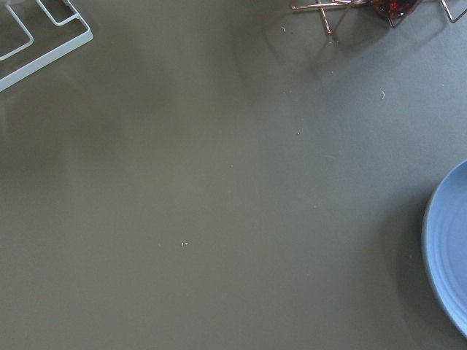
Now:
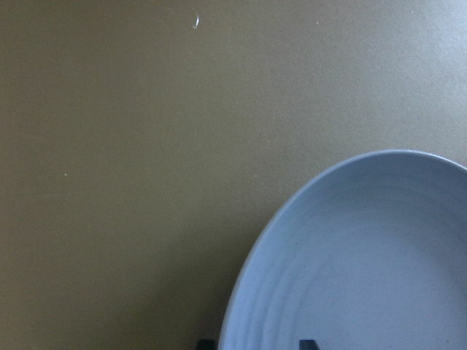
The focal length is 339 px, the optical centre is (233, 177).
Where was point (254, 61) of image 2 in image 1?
[413, 110]
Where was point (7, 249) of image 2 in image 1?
[328, 200]
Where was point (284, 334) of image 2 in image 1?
[444, 237]
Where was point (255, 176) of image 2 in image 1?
[420, 167]
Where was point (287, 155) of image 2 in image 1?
[435, 156]
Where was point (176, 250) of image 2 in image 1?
[390, 201]
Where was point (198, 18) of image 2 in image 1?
[384, 94]
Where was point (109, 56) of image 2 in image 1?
[349, 117]
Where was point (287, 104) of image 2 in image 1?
[432, 130]
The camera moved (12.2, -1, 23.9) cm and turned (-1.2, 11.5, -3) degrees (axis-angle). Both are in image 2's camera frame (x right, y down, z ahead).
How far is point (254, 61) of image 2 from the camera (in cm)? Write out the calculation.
In image 1: (413, 110)
Lens distortion: small
With the camera's turn undone = (413, 110) rotated by (1.2, -11.5, 3) degrees = (337, 115)
Parallax in x = 337 − 254 = 83 px
Pixels from centre = 337 − 233 = 104 px
Depth = (focal length × move right − pixels from centre × move ahead) ÷ parallax = (339 × 12.2 − 104 × 23.9) ÷ 83 = (4135.8 − 2485.6) ÷ 83 = 1650.2 ÷ 83 = 19.9 cm
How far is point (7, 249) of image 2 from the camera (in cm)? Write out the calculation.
In image 1: (328, 200)
Lens distortion: small
With the camera's turn undone = (328, 200) rotated by (1.2, -11.5, 3) degrees = (256, 195)
Parallax in x = 256 − 7 = 249 px
Pixels from centre = 256 − 233 = 23 px
Depth = (focal length × move right − pixels from centre × move ahead) ÷ parallax = (339 × 12.2 − 23 × 23.9) ÷ 249 = (4135.8 − 549.7) ÷ 249 = 3586.1 ÷ 249 = 14.4 cm
